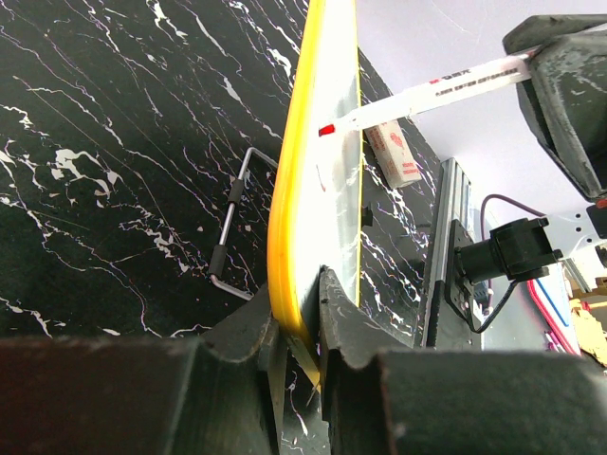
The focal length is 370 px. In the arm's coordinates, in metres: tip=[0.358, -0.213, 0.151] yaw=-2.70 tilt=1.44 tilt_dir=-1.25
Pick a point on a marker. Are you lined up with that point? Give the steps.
Marker: at (494, 75)
Going straight down, the gripper lands at: (300, 278)
Gap right in the image ≈ 0.018 m
Gap up in the image ≈ 0.058 m
Image right, in the arm's axes = (cos(yaw), sin(yaw)) = (cos(-2.70), sin(-2.70)) = (-0.904, -0.427)
Image up, in the arm's axes = (-sin(yaw), cos(yaw)) = (0.427, -0.904)
Move = gap right × image right + gap up × image up = 0.018 × (-0.904, -0.427) + 0.058 × (0.427, -0.904) = (0.008, -0.060) m
Target = tip + move = (0.358, -0.213) + (0.008, -0.060) = (0.366, -0.273) m
Length of the move = √(0.008² + (-0.060)²) = 0.061 m
Lined up (within 0.02 m)? 0.061 ≥ 0.02, so no
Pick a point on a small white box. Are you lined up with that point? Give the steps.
Small white box: at (386, 139)
Going straight down, the gripper lands at: (300, 278)
Gap right in the image ≈ 0.269 m
Gap up in the image ≈ 0.338 m
Image right, in the arm's axes = (cos(yaw), sin(yaw)) = (cos(-2.70), sin(-2.70)) = (-0.904, -0.427)
Image up, in the arm's axes = (-sin(yaw), cos(yaw)) = (0.427, -0.904)
Move = gap right × image right + gap up × image up = 0.269 × (-0.904, -0.427) + 0.338 × (0.427, -0.904) = (-0.099, -0.420) m
Target = tip + move = (0.358, -0.213) + (-0.099, -0.420) = (0.259, -0.633) m
Length of the move = √((-0.099)² + (-0.420)²) = 0.432 m
Lined up (within 0.02 m)? 0.432 ≥ 0.02, so no
